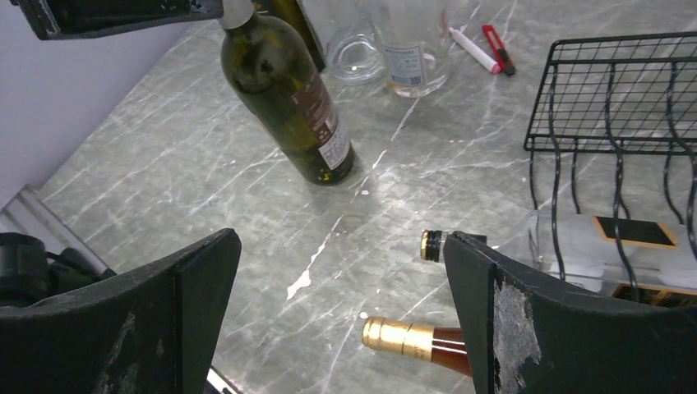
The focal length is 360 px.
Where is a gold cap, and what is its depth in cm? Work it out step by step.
Pixel: (398, 336)
Endpoints: (362, 331), (431, 343)
Apparent size = sqrt((431 - 362)^2 + (343 - 331)^2) = 70 px
Physical size: about 6.0 cm
Distance from the camera = focal length * physical size / apparent size = 360 * 6.0 / 70 = 30.9 cm
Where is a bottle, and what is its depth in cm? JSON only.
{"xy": [270, 71], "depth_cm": 28.7}
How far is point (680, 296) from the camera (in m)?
0.24
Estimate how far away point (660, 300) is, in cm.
25.1
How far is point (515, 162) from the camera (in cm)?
39.9
